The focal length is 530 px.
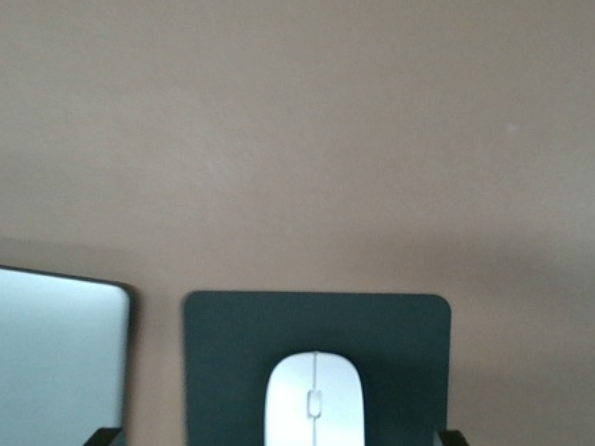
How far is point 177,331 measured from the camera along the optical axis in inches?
12.84

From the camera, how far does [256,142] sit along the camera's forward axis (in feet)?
1.038

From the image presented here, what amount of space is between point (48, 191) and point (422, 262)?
23.4cm

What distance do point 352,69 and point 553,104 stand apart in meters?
0.117

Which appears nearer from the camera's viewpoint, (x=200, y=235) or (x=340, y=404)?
(x=340, y=404)

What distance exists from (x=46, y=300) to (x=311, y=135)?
191mm

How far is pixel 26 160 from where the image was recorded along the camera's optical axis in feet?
1.087

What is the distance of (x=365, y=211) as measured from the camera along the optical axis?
31.1cm

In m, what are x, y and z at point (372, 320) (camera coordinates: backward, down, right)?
(-0.312, 0.059, 0.045)

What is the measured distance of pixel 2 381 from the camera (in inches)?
12.90

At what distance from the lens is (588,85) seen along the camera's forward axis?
0.296m

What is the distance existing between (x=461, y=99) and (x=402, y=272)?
10.6 centimetres

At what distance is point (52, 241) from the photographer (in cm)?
33.2

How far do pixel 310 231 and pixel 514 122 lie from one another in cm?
13.3

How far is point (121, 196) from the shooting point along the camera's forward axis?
32.6 cm

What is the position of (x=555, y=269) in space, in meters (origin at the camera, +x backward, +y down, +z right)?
(-0.301, 0.027, 0.151)

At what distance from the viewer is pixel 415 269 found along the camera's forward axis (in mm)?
309

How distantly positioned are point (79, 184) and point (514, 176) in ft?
0.858

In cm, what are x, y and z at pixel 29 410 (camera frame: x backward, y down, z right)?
(-32.6, 11.8, -17.0)

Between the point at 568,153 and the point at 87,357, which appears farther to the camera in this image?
the point at 87,357

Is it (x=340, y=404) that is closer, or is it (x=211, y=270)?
(x=340, y=404)
